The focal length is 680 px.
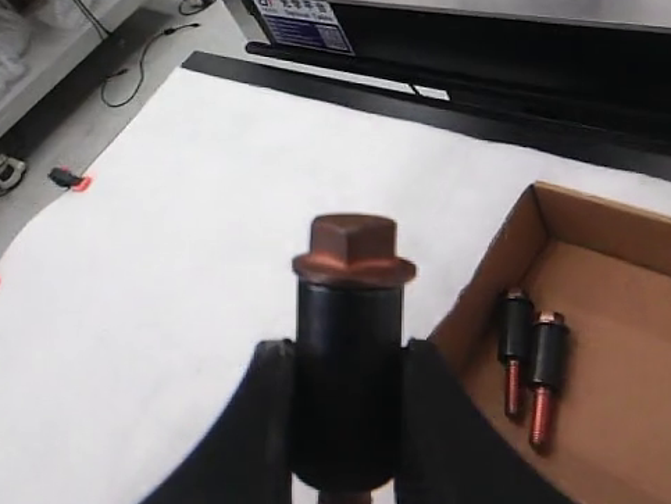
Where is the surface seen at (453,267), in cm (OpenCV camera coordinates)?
(7.4, 0.9, 42.5)

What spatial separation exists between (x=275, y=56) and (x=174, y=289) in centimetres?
32.6

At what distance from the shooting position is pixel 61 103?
2394 mm

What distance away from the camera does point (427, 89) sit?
59.5 cm

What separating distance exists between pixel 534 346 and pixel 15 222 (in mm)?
2007

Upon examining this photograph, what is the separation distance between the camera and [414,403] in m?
0.107

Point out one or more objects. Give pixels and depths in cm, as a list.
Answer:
- small white-and-blue label (299, 15): 65.9 cm
- sleeved bolt (352, 249): 10.9 cm

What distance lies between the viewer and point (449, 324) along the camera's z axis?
364mm

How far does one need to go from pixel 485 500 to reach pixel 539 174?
38.5 cm

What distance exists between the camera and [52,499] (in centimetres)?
48.1

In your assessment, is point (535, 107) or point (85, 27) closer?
point (535, 107)

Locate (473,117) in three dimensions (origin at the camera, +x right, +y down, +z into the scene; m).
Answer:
(0.105, -0.103, 0.515)

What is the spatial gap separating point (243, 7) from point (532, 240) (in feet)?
1.500

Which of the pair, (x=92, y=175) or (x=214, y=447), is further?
(x=92, y=175)

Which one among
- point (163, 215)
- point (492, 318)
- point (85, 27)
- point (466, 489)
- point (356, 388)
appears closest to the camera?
point (466, 489)

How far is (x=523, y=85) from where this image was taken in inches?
20.96

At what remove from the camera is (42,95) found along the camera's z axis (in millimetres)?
2212

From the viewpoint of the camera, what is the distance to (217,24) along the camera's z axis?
223.9cm
